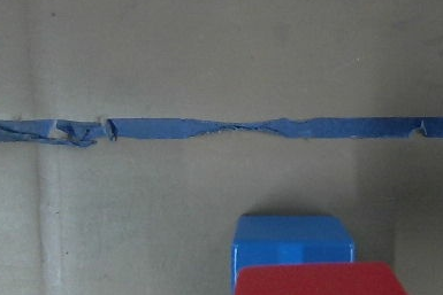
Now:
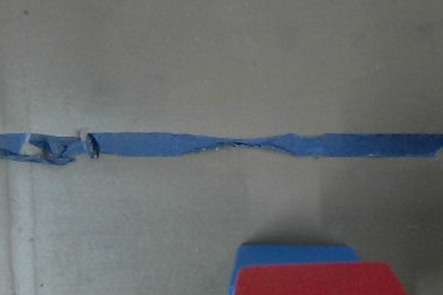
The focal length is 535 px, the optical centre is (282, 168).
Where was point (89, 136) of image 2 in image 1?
[108, 121]
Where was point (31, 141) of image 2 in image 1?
[58, 126]
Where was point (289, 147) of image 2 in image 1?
[282, 130]
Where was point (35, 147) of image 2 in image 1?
[61, 131]
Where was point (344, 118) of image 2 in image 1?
[330, 104]
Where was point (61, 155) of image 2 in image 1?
[84, 138]
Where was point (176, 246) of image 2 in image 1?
[184, 217]
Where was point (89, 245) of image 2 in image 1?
[108, 217]
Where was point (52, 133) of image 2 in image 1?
[76, 119]
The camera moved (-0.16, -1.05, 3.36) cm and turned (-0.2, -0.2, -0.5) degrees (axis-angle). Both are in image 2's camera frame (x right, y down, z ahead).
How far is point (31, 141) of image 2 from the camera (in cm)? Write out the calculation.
Match in image 1: (58, 126)
Lens distortion: small
Without the rotation = (58, 126) rotated by (0.2, 0.2, 0.5) degrees = (61, 122)
Disparity in x = 61 - 31 = 30 px
Pixels from centre = 61 - 282 = -221 px
Depth = (focal length * move right - pixels from centre * move ahead) / disparity = (535 * (-0.16) - (-221) * 3.36) / 30 = (-85.6 - (-742.56)) / 30 = 656.96 / 30 = 21.9 cm
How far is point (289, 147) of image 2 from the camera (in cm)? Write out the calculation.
Match in image 1: (282, 130)
Lens distortion: small
Without the rotation = (282, 130) rotated by (0.2, 0.2, 0.5) degrees = (284, 128)
Disparity in y = 128 - 147 = -19 px
Pixels from centre = 128 - 168 = -40 px
Depth = (focal length * move down - pixels from centre * move ahead) / disparity = (535 * (-1.05) - (-40) * 3.36) / (-19) = (-561.75 - (-134.4)) / (-19) = -427.35 / (-19) = 22.5 cm
